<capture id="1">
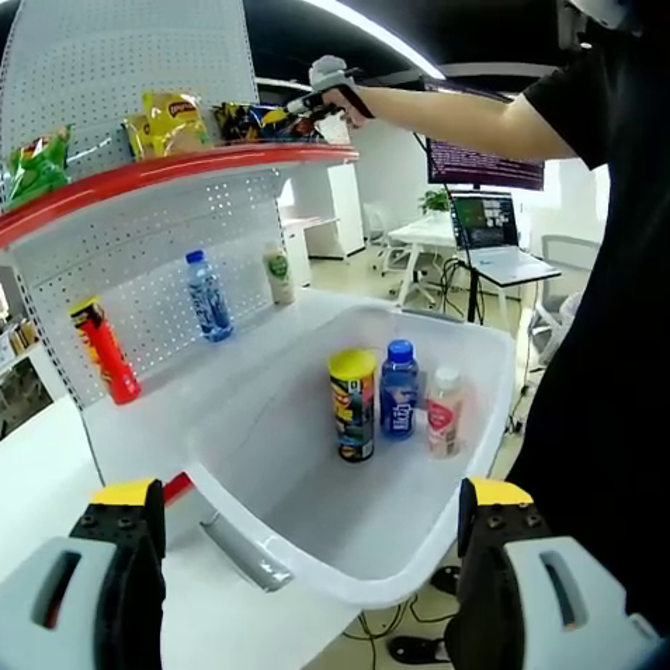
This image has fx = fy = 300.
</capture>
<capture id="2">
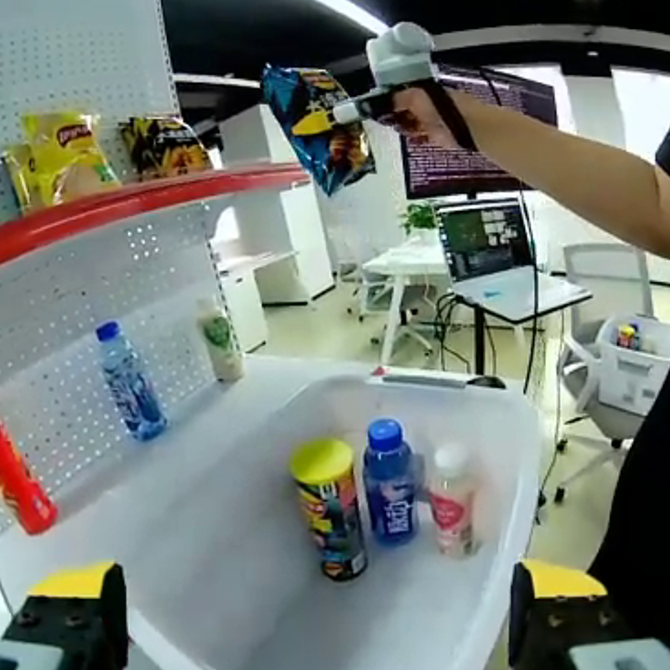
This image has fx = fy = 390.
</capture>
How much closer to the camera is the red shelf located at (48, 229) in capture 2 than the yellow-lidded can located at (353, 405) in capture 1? 6.0 inches
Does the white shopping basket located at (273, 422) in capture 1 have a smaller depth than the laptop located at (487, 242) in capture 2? yes
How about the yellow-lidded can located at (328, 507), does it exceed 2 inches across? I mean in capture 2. yes
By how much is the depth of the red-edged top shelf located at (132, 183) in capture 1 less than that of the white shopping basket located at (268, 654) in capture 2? 5.0 inches
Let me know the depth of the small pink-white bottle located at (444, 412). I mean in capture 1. about 16.5 inches
